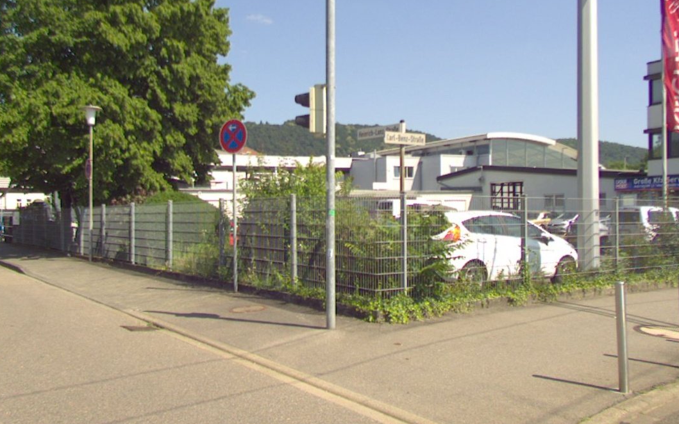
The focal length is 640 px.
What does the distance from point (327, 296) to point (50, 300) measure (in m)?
5.94

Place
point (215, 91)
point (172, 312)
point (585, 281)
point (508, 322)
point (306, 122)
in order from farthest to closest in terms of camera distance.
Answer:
point (215, 91), point (585, 281), point (172, 312), point (508, 322), point (306, 122)

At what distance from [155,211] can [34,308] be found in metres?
5.69

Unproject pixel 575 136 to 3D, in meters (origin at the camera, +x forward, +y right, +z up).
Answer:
(11.32, 3.99, 1.26)

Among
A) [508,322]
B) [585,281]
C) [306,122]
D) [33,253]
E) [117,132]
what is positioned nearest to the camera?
[306,122]

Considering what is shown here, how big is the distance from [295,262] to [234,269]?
7.98 ft

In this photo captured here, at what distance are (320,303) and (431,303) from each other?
1.54 metres

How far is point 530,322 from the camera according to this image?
27.7ft

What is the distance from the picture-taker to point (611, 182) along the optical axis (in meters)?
46.3

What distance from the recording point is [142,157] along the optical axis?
65.1ft

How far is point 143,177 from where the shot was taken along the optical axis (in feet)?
66.0

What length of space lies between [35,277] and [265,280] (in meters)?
8.35

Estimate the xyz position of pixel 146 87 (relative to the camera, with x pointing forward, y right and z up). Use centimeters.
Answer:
(2405, -746, 468)

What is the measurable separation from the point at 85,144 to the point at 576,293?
14.4 meters

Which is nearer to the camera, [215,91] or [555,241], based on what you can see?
[555,241]

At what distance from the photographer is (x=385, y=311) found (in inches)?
319

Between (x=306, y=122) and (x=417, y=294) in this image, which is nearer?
(x=306, y=122)

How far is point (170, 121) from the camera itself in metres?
23.8

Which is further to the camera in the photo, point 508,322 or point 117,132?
point 117,132

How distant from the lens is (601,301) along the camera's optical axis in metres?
10.4

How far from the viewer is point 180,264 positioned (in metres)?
13.4

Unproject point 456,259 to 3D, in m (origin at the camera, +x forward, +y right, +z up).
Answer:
(9.21, 1.63, -0.65)

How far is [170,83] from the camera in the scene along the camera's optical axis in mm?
20994
